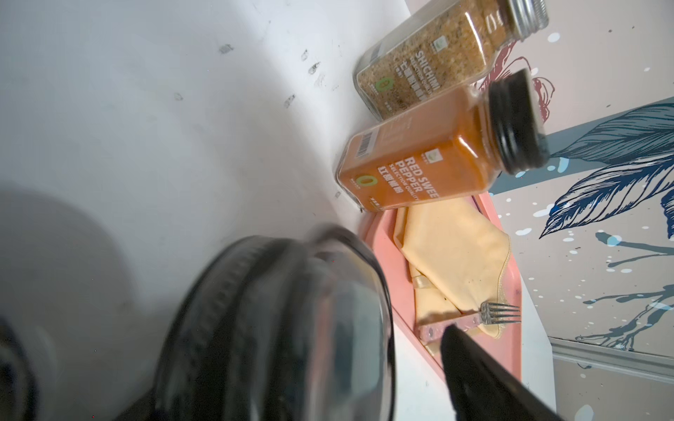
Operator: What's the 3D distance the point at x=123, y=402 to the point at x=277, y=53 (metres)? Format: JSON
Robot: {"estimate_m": 0.166}
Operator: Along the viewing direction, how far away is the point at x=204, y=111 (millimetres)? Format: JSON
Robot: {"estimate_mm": 110}
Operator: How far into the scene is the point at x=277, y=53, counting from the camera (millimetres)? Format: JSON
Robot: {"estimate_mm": 145}
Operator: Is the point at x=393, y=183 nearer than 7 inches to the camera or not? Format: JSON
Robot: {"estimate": true}
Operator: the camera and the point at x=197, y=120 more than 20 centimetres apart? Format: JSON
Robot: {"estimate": false}
